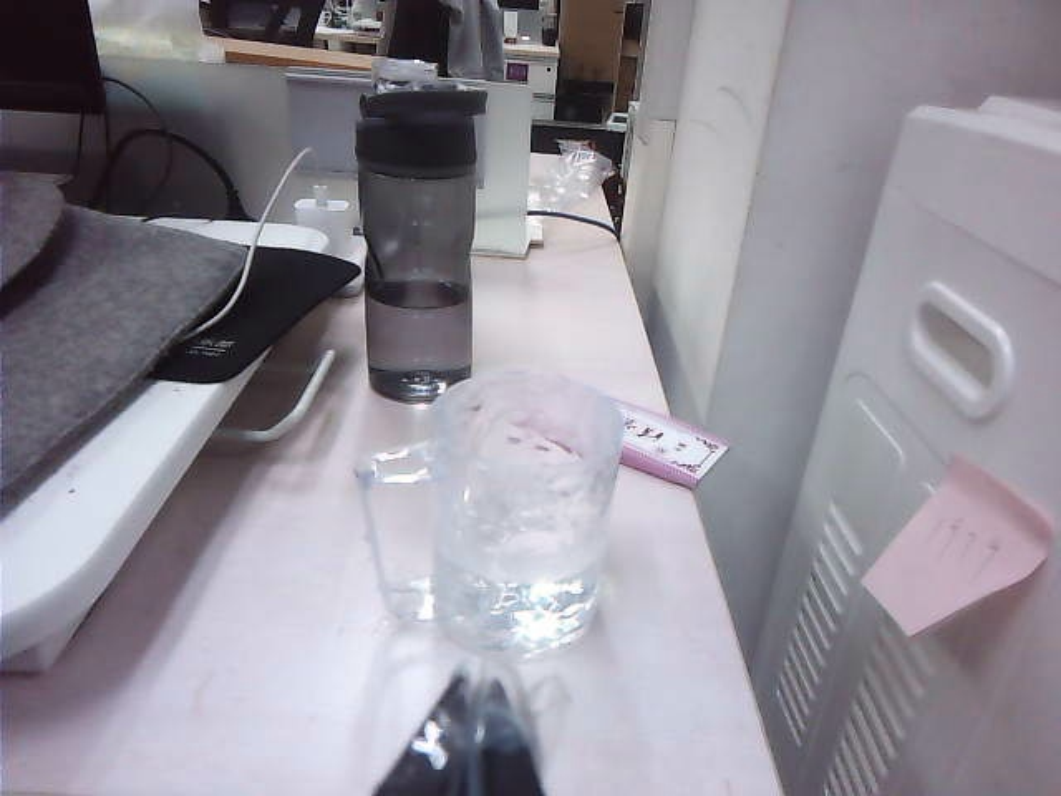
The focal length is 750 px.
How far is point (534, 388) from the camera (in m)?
0.32
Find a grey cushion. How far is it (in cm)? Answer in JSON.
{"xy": [93, 314], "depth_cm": 40.5}
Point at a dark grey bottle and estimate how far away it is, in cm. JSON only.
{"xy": [420, 249], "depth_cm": 45.6}
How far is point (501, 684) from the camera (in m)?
0.30
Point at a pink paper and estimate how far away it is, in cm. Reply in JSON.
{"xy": [959, 548], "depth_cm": 32.0}
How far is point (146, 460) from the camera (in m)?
0.32
